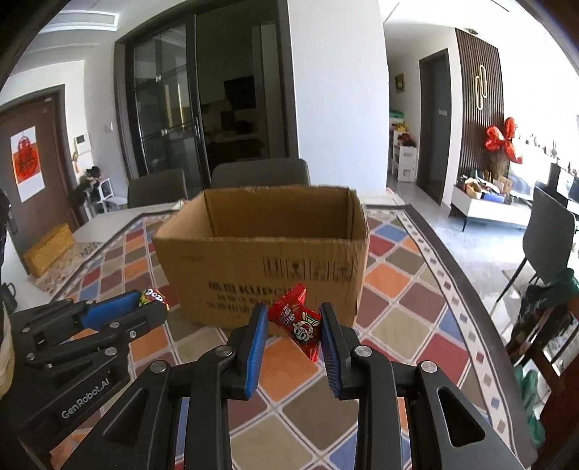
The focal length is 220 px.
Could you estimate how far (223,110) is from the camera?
9.859 feet

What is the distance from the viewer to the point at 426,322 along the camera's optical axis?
266 mm

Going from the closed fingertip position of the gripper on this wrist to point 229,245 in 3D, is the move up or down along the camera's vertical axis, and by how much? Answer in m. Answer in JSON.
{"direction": "up", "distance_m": 0.040}

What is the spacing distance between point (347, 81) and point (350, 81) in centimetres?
1.7

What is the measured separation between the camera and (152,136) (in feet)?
4.795

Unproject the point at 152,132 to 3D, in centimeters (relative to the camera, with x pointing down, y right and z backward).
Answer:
(-100.3, -120.7, -143.9)

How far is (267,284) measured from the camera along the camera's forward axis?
8.59 inches

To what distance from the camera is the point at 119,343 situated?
7.4 centimetres

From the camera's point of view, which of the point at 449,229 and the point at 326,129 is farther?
the point at 449,229

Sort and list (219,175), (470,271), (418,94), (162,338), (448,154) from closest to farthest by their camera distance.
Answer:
(162,338), (219,175), (470,271), (448,154), (418,94)

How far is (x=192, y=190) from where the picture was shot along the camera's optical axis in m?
1.716

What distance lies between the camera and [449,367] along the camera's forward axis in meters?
0.199

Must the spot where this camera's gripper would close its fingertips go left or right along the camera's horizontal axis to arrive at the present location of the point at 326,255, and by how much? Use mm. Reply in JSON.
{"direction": "right", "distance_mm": 27}

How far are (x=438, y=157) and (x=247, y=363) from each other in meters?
3.400

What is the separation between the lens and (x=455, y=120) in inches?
65.87

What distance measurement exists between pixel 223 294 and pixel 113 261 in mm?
459

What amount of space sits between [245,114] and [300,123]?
2.387 metres

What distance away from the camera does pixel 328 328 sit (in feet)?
0.305

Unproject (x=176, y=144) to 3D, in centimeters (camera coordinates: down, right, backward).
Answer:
(-85.8, -95.2, -149.9)

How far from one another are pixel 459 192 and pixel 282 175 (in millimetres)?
2105

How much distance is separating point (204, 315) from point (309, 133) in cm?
131.1

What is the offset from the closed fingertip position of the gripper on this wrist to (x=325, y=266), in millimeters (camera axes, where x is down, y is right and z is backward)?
(-21, 28, -66)

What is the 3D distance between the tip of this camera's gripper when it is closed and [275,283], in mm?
89

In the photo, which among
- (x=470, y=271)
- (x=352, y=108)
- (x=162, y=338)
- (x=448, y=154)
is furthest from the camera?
(x=448, y=154)

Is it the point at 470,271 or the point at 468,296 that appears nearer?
the point at 468,296

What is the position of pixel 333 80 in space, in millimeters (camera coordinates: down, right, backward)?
(-1027, 249, -1061)

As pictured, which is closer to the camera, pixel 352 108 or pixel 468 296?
pixel 468 296
